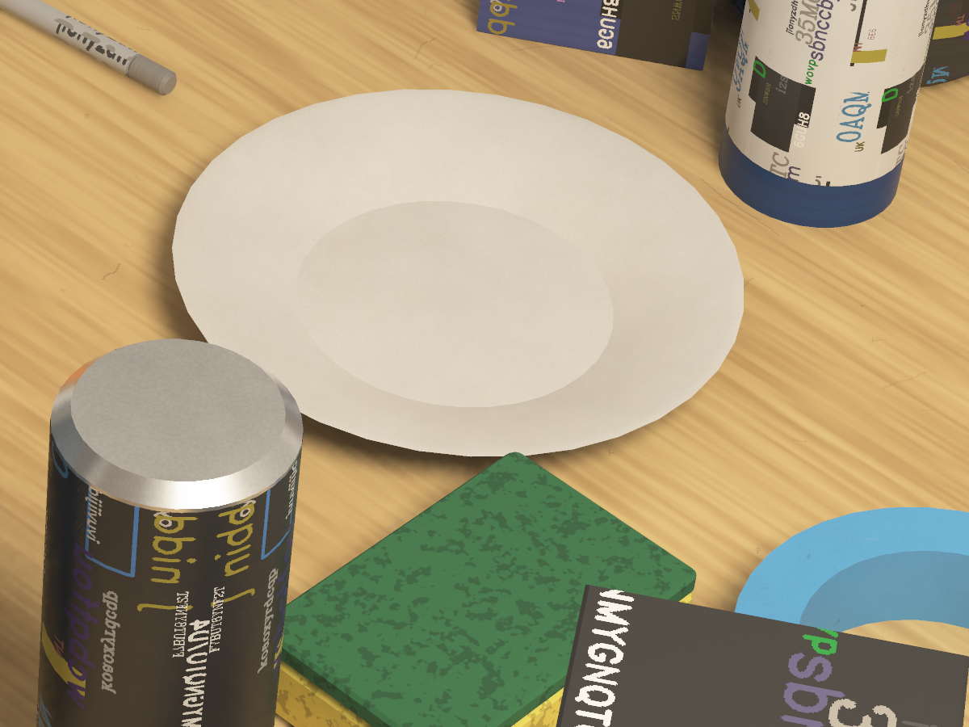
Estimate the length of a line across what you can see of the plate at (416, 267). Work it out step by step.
True size: about 15.3 cm
Endpoints: (172, 241), (743, 304)
Apparent size = sqrt((743 - 172)^2 + (304 - 241)^2) = 574 px
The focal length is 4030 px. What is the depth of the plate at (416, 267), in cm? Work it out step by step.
Depth = focal length * true size / apparent size = 4030 * 15.3 / 574 = 107.4 cm
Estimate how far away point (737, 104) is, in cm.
112.6
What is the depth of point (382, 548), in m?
0.98
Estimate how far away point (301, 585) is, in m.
1.00
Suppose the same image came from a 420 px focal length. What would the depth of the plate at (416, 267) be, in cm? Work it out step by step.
Depth = focal length * true size / apparent size = 420 * 15.3 / 574 = 11.2 cm
